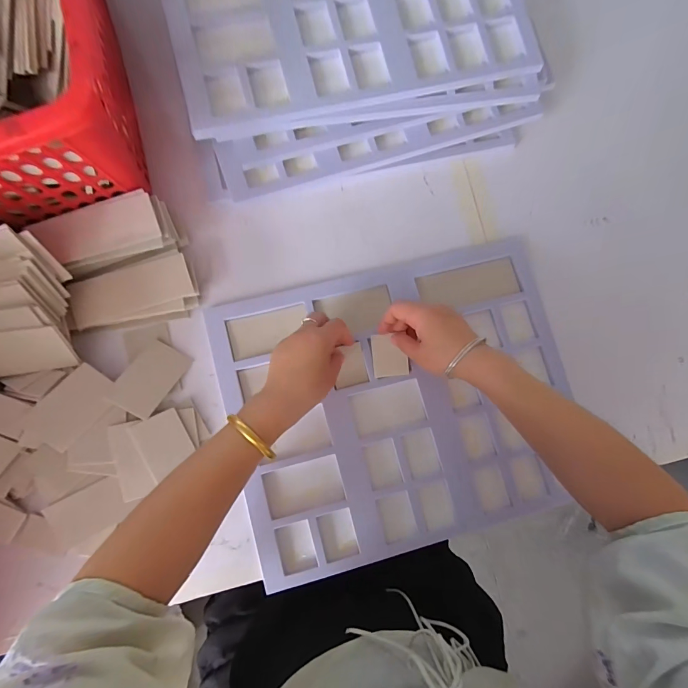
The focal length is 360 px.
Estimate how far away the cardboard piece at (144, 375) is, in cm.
43.5
